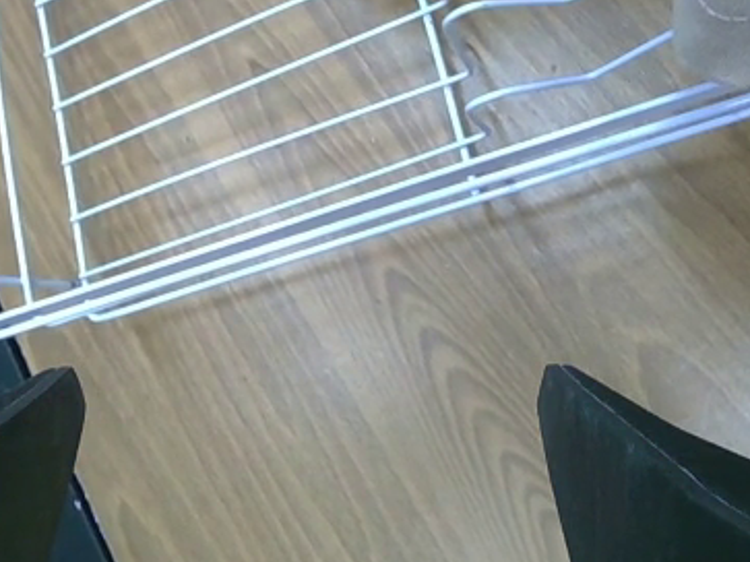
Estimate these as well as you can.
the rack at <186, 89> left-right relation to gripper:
Left
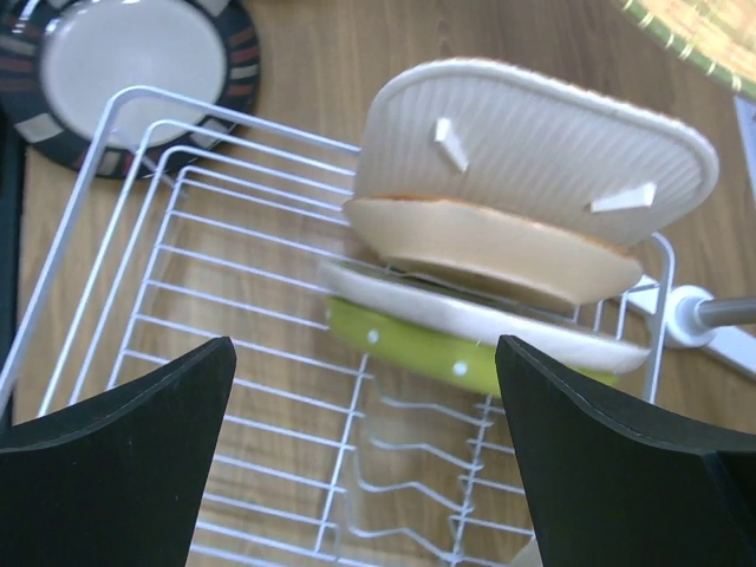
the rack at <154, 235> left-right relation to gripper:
Left
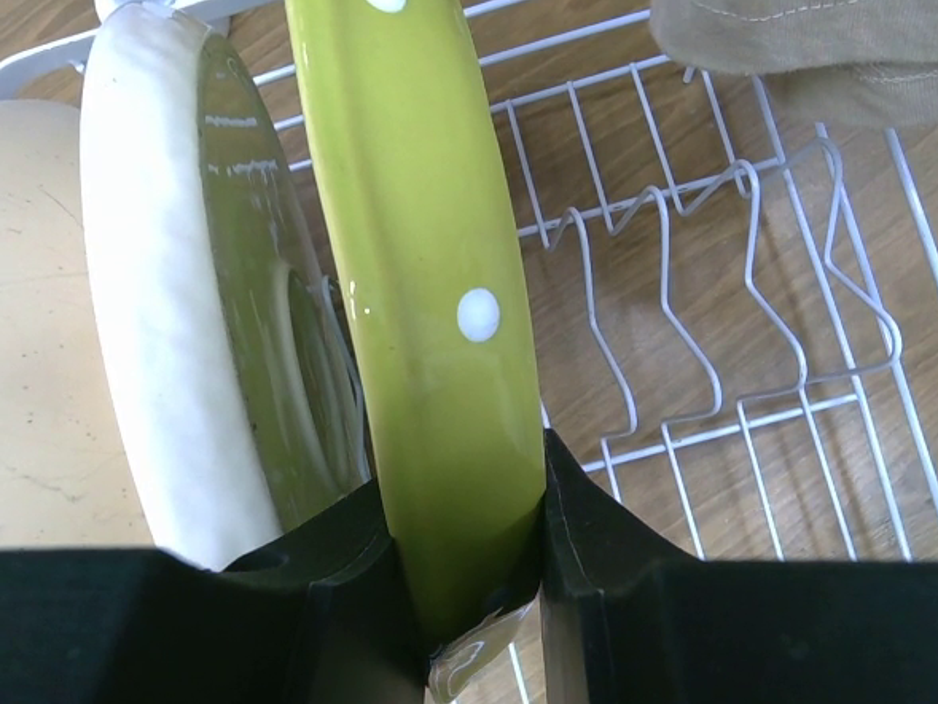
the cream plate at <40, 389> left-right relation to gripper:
Left
